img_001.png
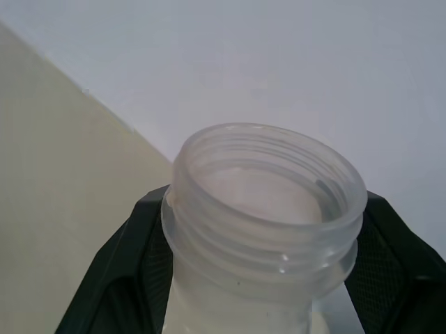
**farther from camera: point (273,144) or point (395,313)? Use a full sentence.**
Between point (273,144) and point (395,313), the more distant from the lens is point (273,144).

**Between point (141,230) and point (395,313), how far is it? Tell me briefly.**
The straight-line distance between point (395,313) and point (141,230) is 63mm.

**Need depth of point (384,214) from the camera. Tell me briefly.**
Point (384,214) lies at roughly 70mm from the camera.

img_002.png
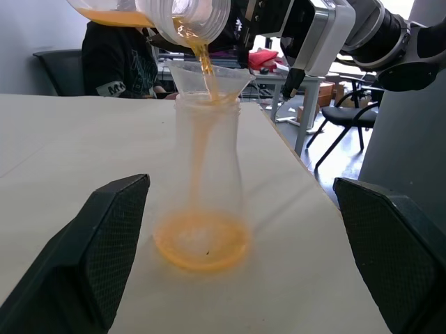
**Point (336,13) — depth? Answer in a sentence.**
The distance from the camera to point (336,13) comes out to 195mm.

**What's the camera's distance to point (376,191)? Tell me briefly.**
Point (376,191) has a depth from the camera of 77mm.

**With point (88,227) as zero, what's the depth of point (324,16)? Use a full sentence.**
Compared with point (88,227), point (324,16) is farther from the lens by 133mm.

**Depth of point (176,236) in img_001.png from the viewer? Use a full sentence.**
The photo places point (176,236) in img_001.png at a depth of 70mm.

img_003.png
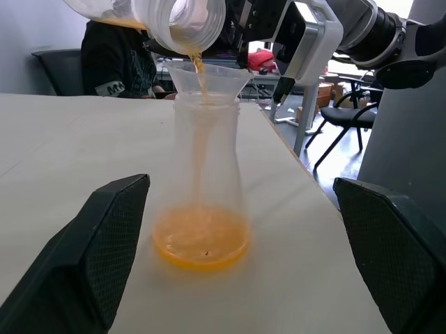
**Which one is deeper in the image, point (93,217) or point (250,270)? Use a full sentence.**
Of point (250,270) and point (93,217), the one sitting further away is point (250,270).

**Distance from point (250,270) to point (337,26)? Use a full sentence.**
The segment joining point (337,26) and point (250,270) has a length of 191mm.

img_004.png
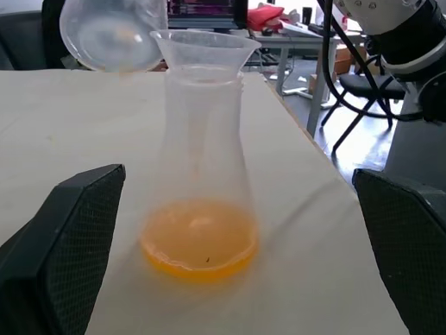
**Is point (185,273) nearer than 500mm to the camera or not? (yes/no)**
Yes.

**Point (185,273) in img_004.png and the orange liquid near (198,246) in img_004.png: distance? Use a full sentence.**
The distance separating point (185,273) in img_004.png and the orange liquid near (198,246) in img_004.png is roughly 24mm.

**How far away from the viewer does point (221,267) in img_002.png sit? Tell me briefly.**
Point (221,267) in img_002.png sits 214mm from the camera.

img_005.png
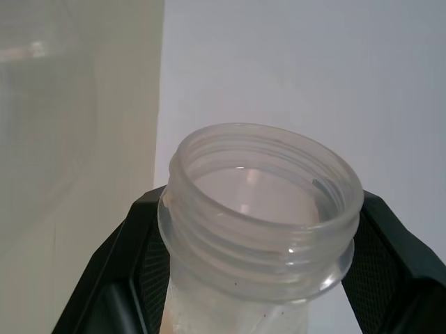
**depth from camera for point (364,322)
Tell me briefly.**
The camera sees point (364,322) at a depth of 69mm.

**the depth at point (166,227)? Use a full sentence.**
From where the picture was taken, point (166,227) is about 70mm away.

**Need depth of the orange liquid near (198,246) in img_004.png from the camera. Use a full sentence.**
Relative to the camera, the orange liquid near (198,246) in img_004.png sits at a depth of 241mm.

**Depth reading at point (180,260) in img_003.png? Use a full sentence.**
Along the camera's viewing axis, point (180,260) in img_003.png is 213mm out.

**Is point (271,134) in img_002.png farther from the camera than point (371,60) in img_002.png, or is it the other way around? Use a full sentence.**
When point (271,134) in img_002.png and point (371,60) in img_002.png are compared by camera distance, the farther is point (271,134) in img_002.png.

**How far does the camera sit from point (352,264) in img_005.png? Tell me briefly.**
Point (352,264) in img_005.png sits 73mm from the camera.

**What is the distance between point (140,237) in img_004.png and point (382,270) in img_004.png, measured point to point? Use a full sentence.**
The Euclidean distance from point (140,237) in img_004.png to point (382,270) in img_004.png measures 193mm.

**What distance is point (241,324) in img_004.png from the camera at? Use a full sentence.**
In camera coordinates, point (241,324) in img_004.png has a depth of 194mm.

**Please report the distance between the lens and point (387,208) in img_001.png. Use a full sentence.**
The photo places point (387,208) in img_001.png at a depth of 72mm.

